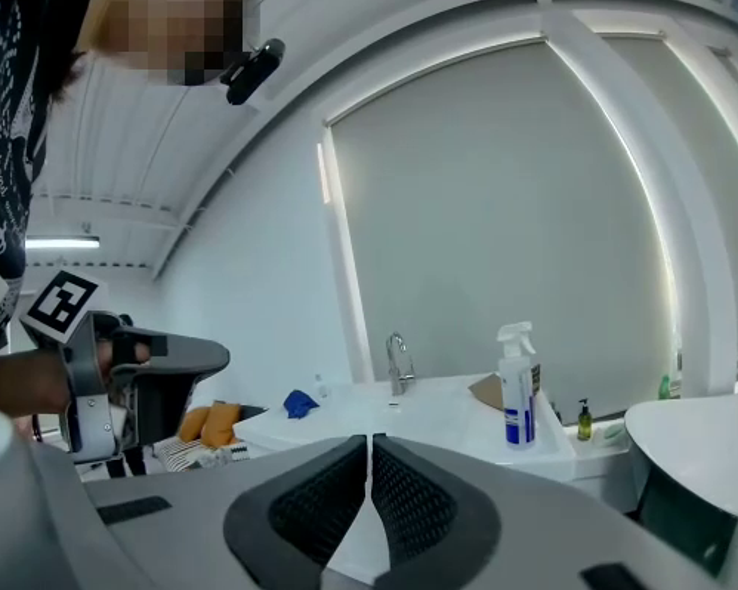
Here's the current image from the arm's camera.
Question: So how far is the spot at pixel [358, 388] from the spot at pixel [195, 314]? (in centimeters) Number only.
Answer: 203

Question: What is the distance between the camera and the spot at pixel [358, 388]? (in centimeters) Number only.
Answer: 94

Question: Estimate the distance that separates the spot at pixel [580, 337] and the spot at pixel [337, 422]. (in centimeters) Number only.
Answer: 102

